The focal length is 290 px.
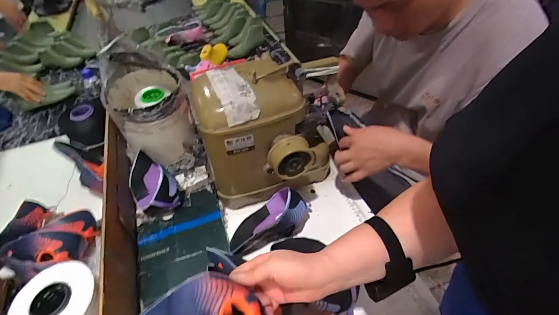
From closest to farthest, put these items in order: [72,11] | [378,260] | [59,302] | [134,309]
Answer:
[378,260]
[59,302]
[134,309]
[72,11]

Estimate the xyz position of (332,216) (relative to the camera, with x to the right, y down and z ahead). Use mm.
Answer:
(123, 138, 681)

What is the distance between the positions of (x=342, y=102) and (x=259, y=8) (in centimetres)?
228.4

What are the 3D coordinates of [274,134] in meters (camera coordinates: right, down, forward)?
(-0.010, -0.046, 0.570)

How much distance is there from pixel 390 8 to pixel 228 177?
1.484ft

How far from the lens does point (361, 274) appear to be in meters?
0.374

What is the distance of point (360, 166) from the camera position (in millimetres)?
600

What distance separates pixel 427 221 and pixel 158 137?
25.70 inches

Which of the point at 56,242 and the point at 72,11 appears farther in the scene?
the point at 72,11

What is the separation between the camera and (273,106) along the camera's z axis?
550 mm

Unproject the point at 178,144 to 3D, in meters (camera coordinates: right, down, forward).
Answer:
(-0.286, -0.036, 0.798)

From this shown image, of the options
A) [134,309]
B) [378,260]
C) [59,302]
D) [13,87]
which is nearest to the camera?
[378,260]

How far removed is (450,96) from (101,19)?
0.817 m

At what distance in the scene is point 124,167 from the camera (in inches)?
29.14

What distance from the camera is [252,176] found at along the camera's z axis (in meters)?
0.647

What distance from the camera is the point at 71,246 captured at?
0.584 meters

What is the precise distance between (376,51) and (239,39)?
71.2 centimetres

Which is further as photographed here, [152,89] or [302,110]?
[152,89]

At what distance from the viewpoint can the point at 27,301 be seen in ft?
1.420

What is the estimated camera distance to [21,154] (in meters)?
0.890

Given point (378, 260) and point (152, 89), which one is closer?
point (378, 260)

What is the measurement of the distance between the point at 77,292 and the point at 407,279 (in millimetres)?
514

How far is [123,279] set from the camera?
51.4cm
